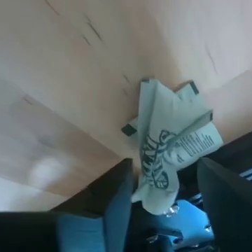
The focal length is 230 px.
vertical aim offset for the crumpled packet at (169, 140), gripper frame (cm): up 1.5
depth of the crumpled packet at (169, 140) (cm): 10.1
